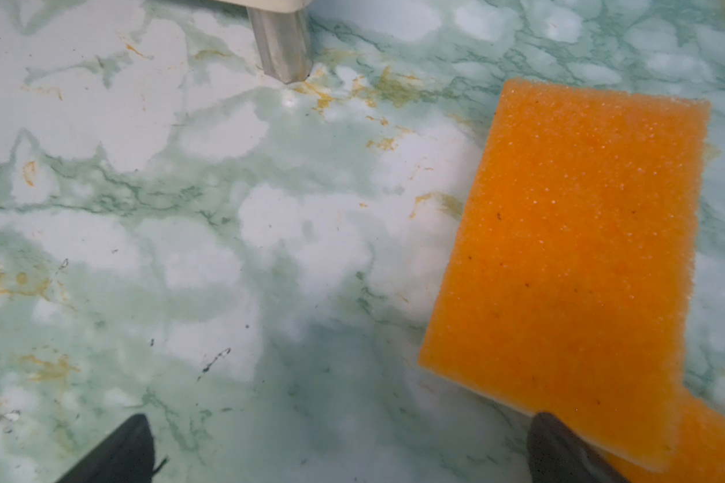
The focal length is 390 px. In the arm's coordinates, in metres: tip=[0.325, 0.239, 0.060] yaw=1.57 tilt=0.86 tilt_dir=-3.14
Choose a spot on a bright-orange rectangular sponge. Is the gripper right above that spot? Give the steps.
Bright-orange rectangular sponge: pixel (561, 300)
Where the gripper would land: (336, 416)
Error right in the image ≈ 0.072 m
Error up in the image ≈ 0.033 m
Image right, in the arm's axes = (cos(yaw), sin(yaw)) = (cos(1.57), sin(1.57)) = (0.001, 1.000)
Image up, in the arm's axes = (-sin(yaw), cos(yaw)) = (-1.000, 0.001)
Move = error right * image right + error up * image up = 0.072 * (0.001, 1.000) + 0.033 * (-1.000, 0.001) = (-0.033, 0.072) m
Goal = tip + move = (0.325, 0.239) + (-0.033, 0.072) = (0.292, 0.311) m
Distance to move = sqrt((-0.033)^2 + 0.072^2) = 0.079 m
Lined up (within 0.02 m)? 0.079 >= 0.02, so no
